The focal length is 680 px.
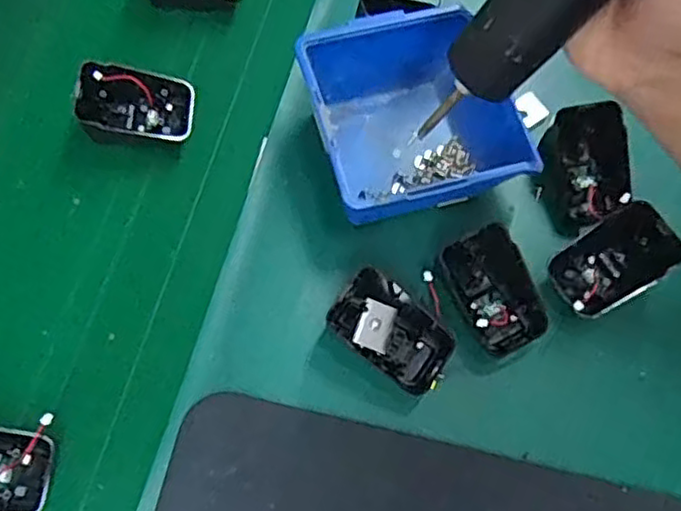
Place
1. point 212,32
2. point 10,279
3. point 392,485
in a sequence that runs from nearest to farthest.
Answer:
point 392,485 < point 10,279 < point 212,32

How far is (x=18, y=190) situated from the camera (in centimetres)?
42.1

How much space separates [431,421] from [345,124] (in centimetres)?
19.5

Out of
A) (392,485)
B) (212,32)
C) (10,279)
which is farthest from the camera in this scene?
(212,32)

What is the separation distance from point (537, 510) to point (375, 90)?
0.880ft

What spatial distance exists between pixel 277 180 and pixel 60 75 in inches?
6.60

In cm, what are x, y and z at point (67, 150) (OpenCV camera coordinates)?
(-17.5, -6.7, 43.0)

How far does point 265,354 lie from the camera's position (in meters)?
0.386

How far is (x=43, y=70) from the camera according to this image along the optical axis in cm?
45.1

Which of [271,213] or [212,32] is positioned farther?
[212,32]

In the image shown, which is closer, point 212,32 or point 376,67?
point 376,67

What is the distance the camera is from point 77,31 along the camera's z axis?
472 mm

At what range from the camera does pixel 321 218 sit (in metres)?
0.421

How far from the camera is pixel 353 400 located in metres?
0.383

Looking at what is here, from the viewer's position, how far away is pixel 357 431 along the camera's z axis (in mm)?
377

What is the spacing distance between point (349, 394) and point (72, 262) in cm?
18.6

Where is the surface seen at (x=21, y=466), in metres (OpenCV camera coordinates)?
(-0.171, 0.113, 0.356)

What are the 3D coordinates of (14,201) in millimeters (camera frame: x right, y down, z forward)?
(-204, -34, 419)

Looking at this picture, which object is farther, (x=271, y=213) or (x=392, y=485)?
(x=271, y=213)

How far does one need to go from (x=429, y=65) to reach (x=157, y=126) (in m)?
0.178

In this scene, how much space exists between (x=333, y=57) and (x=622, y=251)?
206 mm

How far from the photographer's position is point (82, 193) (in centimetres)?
42.1

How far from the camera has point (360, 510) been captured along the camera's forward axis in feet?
1.186
